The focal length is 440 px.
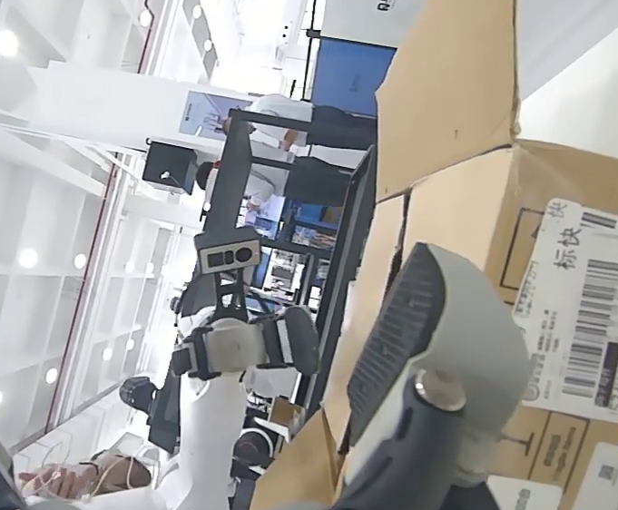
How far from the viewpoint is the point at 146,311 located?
7025mm

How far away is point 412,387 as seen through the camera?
85 millimetres

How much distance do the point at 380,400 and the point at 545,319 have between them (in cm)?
14.1

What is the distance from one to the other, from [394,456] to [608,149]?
0.435 meters

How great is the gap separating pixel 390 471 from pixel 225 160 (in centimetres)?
100.5

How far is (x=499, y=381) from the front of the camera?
0.285 ft

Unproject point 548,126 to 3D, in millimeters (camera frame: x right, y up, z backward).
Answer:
(261, 139, -543)

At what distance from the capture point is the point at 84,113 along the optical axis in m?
3.782

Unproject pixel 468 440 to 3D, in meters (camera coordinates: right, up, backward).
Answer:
(0.027, -0.032, -0.086)

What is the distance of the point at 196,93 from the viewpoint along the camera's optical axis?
3.785m

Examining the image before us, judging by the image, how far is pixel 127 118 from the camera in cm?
377.6

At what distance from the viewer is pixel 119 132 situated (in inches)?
148.92

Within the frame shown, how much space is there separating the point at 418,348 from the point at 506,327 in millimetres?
16

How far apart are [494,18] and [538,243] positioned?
0.126 meters

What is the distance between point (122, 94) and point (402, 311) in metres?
4.303

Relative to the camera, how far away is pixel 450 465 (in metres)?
0.078

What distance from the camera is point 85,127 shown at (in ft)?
12.416

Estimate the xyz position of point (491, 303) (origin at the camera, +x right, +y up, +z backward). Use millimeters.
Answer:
(33, -10, -93)
